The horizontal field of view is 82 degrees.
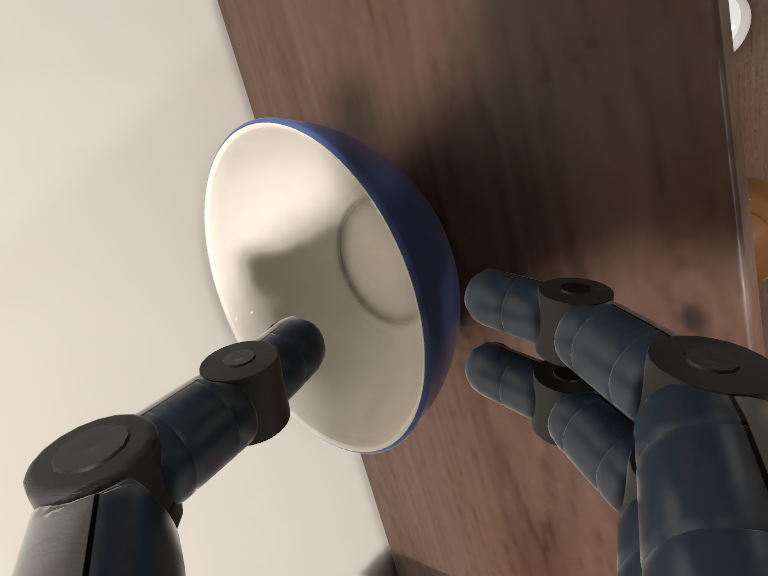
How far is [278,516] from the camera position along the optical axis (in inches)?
11.31

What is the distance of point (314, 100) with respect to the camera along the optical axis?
0.787 feet

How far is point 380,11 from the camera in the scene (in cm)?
19.3

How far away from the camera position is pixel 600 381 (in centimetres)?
8.3

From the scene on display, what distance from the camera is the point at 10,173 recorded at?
0.202 metres

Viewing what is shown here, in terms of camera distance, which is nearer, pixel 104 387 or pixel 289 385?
pixel 289 385

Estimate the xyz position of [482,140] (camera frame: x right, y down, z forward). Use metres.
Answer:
(0.040, -0.061, 0.180)

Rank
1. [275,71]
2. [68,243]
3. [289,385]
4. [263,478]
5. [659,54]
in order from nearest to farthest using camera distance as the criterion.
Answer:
1. [289,385]
2. [659,54]
3. [68,243]
4. [275,71]
5. [263,478]

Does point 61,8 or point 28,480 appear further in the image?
point 61,8

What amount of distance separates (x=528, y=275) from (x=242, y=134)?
0.432 ft

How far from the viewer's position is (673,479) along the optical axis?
52mm

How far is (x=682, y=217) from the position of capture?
0.141 metres

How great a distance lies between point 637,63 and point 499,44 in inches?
1.94

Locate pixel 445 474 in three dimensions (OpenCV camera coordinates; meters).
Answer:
(0.038, 0.114, 0.269)

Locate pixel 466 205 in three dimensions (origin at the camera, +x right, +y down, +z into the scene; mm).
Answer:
(37, -37, 195)

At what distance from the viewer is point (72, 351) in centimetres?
21.5

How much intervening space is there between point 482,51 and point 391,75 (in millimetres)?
47

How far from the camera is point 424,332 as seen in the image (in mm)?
141

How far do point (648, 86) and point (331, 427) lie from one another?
189 millimetres

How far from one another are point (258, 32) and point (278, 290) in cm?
14.9

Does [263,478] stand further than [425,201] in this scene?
Yes

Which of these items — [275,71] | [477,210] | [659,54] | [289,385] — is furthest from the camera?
[275,71]

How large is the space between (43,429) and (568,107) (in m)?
0.265
